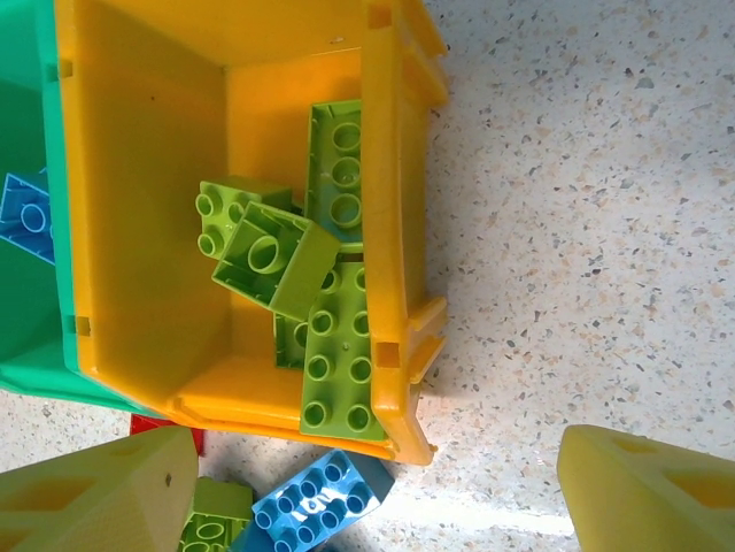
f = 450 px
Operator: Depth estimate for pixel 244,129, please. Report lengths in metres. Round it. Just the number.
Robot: 0.21
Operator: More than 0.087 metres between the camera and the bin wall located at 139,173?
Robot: yep
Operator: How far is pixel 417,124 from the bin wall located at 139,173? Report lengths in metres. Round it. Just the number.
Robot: 0.11
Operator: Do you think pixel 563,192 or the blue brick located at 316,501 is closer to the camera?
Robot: pixel 563,192
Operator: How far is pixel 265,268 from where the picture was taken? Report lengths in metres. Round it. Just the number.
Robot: 0.15
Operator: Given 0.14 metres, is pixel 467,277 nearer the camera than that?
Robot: nope
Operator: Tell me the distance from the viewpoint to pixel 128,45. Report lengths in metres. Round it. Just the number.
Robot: 0.17
